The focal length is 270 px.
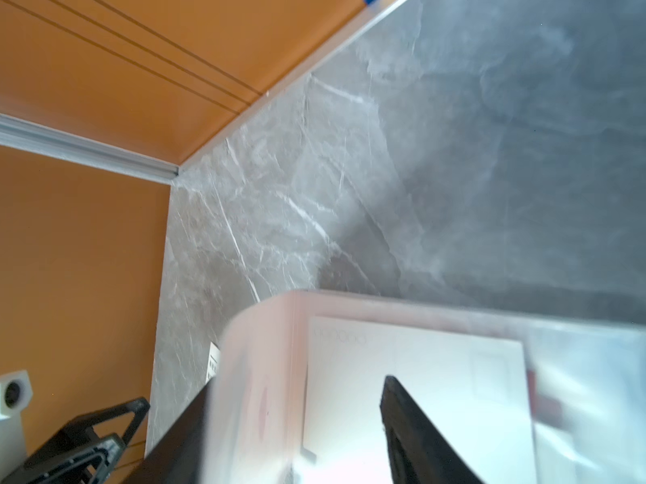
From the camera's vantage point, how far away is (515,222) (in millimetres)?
171

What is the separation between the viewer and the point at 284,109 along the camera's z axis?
1.150 feet

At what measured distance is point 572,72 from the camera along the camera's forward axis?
16.0cm

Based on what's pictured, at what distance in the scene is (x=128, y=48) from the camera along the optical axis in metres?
0.339

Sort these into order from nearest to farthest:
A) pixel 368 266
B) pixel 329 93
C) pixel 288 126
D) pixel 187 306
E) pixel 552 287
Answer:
pixel 552 287, pixel 368 266, pixel 329 93, pixel 288 126, pixel 187 306

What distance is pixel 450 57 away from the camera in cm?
20.8

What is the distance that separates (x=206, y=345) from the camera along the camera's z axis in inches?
17.01

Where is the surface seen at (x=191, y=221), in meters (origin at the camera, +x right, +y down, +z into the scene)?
(-0.273, -0.041, 0.539)

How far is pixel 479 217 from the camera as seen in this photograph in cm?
18.4

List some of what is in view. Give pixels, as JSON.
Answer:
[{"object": "cover", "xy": [257, 378]}]

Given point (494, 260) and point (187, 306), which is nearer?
point (494, 260)

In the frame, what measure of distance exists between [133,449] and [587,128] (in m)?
0.894

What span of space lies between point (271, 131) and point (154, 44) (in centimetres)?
18.3

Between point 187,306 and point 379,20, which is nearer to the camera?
point 379,20

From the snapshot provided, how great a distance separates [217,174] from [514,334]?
0.465 m

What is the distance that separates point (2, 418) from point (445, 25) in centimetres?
47.0

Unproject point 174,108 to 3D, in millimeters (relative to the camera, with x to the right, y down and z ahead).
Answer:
(-267, -223, 462)

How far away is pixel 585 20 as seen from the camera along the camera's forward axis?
6.25 inches
